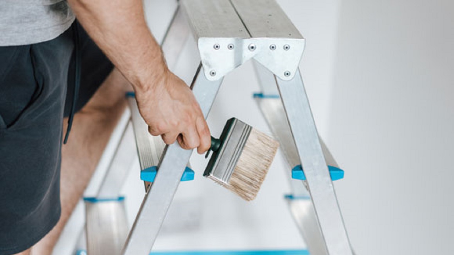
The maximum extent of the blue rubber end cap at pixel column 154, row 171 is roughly 0.08 metres.
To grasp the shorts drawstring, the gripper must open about 0.01 metres.
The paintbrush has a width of 0.10 metres.
